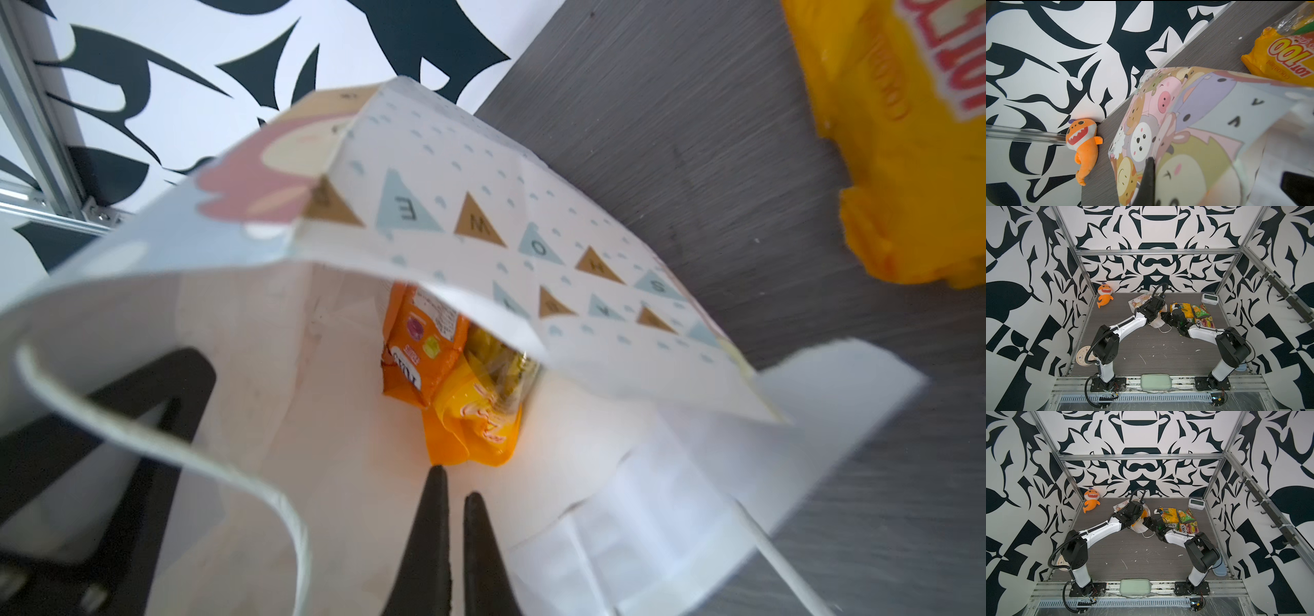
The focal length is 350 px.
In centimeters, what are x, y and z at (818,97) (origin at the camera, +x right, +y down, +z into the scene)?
(13.5, -7.8, 13.5)

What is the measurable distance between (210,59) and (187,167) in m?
0.184

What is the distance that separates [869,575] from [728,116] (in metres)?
0.188

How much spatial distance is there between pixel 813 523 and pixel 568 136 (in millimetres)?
250

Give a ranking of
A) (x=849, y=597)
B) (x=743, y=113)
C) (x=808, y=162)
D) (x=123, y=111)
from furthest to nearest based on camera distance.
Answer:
(x=123, y=111) → (x=743, y=113) → (x=808, y=162) → (x=849, y=597)

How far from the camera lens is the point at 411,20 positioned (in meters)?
0.340

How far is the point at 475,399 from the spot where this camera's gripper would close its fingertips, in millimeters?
121

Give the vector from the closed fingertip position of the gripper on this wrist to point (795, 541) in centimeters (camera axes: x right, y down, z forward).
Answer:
(12.8, 3.4, 4.1)

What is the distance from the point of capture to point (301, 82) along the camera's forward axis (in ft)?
1.280

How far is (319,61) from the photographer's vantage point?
37.1 cm

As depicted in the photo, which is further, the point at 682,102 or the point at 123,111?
the point at 123,111

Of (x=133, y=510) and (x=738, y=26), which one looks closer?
(x=133, y=510)

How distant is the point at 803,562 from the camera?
5.21 inches

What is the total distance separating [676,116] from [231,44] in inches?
16.55

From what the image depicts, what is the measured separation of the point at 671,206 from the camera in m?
0.194

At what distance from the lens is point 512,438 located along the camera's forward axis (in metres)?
0.224

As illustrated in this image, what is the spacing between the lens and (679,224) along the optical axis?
18.9cm

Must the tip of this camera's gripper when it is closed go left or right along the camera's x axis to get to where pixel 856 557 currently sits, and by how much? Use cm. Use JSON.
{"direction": "right", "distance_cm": 13.8}

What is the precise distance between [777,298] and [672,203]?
70 millimetres

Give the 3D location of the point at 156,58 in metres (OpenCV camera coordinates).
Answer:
(-0.327, -0.246, 0.358)

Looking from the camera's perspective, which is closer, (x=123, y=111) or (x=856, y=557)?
(x=856, y=557)

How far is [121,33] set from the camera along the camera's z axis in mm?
337

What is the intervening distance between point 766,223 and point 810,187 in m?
0.019

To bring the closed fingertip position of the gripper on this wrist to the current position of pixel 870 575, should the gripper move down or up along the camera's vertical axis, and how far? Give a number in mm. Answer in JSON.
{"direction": "down", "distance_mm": 35}

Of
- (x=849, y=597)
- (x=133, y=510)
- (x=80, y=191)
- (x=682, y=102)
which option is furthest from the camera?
(x=80, y=191)

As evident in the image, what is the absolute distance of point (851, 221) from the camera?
0.399 feet

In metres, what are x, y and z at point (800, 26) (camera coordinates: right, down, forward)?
(0.130, -0.105, 0.137)
